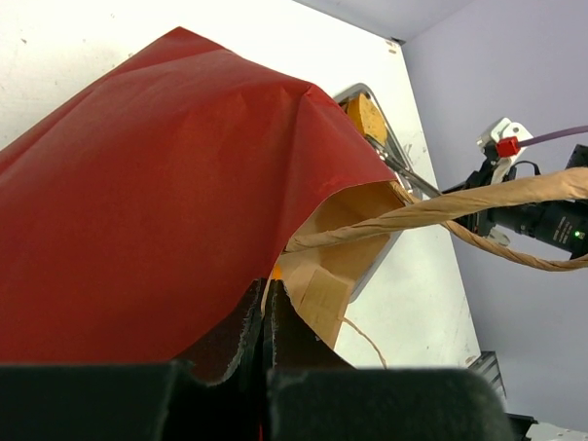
How far is the spot at pixel [455, 120] from me, looking through this camera in cm?
83 cm
The spot at pixel [41, 249] is how far from the camera in cm?
17 cm
The spot at pixel [403, 121] to the spot at pixel [28, 272], how far in cm?
74 cm
Now find how far the spot at pixel [446, 122] is from the spot at pixel [70, 49]. [cm]
73 cm
Which is at a greater distance from the camera, the spot at pixel [28, 272] or the spot at pixel [70, 49]?
the spot at pixel [70, 49]
How far is the spot at pixel [578, 110] to the spot at pixel [455, 120] in cm?
22 cm
Give me the depth of the spot at pixel [446, 122]. [cm]
84 cm
